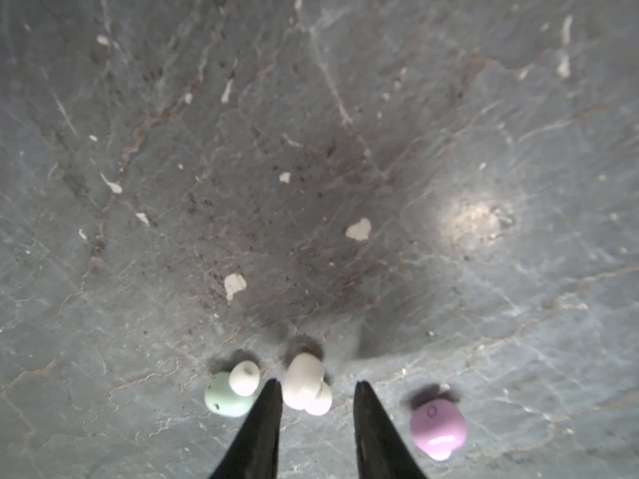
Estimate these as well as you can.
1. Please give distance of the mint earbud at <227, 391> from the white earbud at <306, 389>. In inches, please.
It comes to 1.4 inches.
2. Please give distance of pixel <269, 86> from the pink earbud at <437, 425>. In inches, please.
It comes to 4.8 inches.
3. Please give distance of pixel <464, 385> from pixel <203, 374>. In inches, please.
It comes to 4.5 inches.
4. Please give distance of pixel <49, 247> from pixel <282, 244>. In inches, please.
It comes to 3.9 inches.
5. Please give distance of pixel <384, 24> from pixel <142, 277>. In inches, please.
It comes to 4.5 inches.
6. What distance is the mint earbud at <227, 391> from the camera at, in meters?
I'd estimate 0.112 meters.
